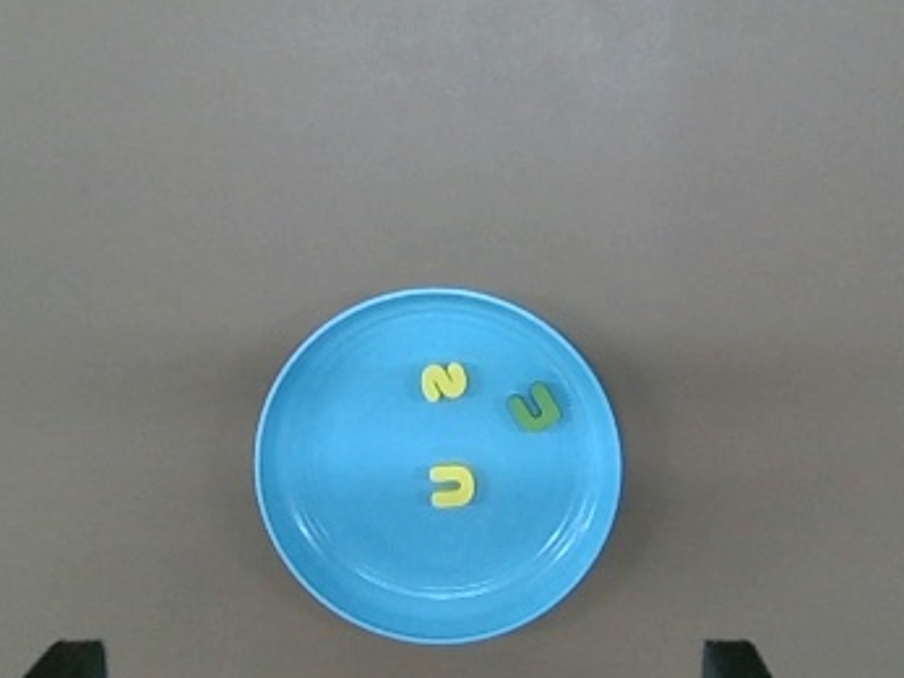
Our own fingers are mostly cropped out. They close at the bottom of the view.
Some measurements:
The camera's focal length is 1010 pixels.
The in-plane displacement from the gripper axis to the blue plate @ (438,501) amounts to 0.9 centimeters left and 9.5 centimeters down.
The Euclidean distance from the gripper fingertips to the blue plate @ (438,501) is 40.1 centimeters.
